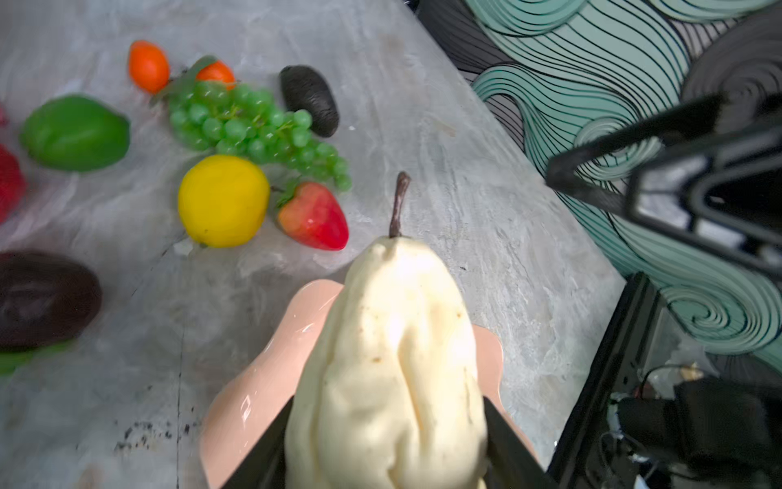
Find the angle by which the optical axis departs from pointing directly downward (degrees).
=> 35
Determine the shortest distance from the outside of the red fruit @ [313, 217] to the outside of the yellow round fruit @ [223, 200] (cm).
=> 1.2
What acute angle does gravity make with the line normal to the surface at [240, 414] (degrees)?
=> 51
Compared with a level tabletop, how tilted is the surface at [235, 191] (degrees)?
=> 16
